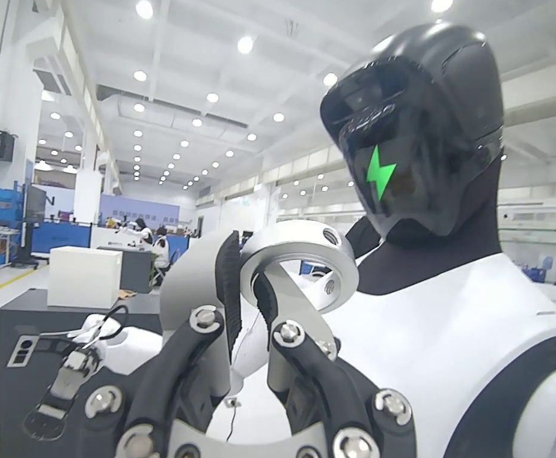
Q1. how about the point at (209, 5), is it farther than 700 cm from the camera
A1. no

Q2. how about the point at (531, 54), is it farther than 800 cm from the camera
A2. no

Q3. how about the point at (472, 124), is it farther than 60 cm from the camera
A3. no

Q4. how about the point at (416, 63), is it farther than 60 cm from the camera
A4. no

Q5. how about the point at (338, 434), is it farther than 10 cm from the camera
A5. no

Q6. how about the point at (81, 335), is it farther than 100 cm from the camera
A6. no

